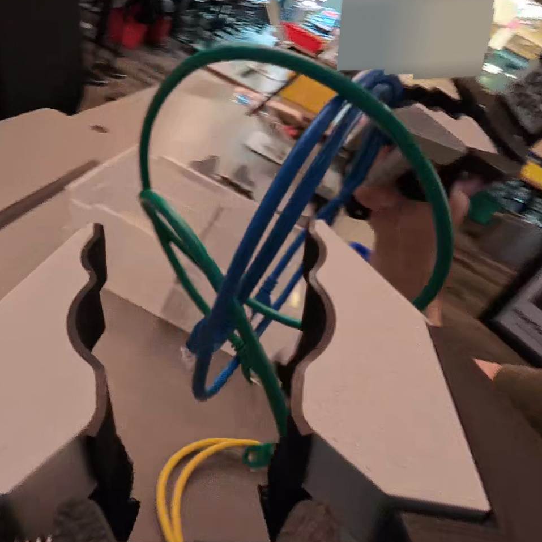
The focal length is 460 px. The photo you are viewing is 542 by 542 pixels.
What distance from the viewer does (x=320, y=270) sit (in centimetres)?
11.0

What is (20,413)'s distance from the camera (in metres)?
0.069

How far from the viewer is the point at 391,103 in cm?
23.6

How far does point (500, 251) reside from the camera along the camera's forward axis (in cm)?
439.7

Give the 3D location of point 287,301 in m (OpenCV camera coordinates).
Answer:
(0.015, 0.040, 0.602)

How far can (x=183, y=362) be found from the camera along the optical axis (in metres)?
0.481

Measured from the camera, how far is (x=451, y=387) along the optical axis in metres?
0.083

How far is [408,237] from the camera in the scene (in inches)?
15.07

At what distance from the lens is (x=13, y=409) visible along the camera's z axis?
0.069 metres

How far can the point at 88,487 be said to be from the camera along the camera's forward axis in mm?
71
